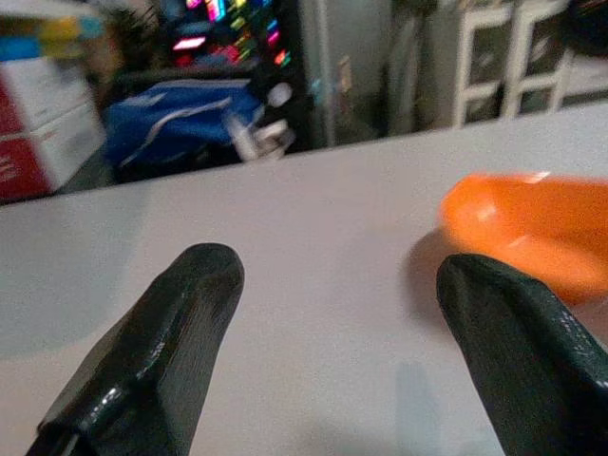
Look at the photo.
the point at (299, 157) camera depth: 72.0cm.
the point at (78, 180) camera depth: 73.4cm.
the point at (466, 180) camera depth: 39.3cm.
